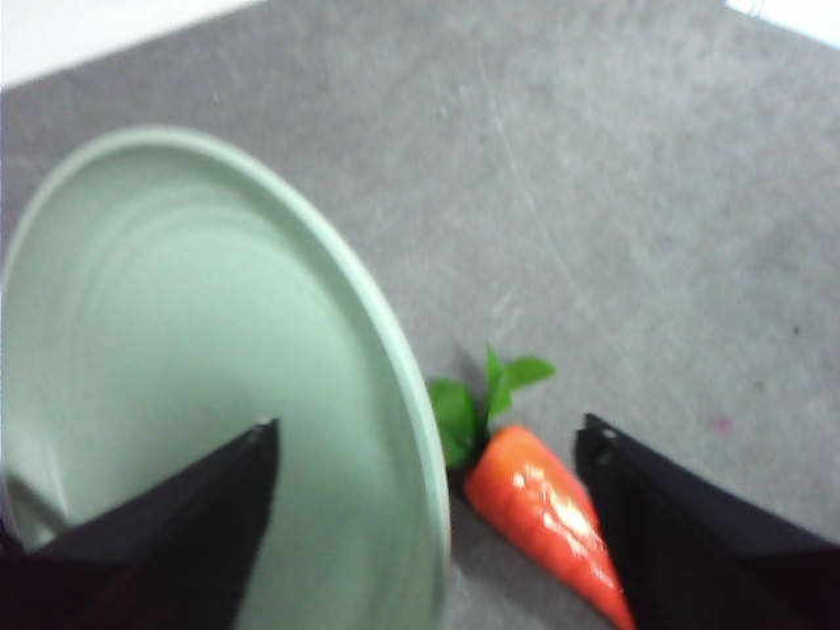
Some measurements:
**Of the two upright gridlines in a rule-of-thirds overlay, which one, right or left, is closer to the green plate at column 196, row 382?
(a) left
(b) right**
a

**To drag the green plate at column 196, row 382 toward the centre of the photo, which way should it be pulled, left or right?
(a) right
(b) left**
a

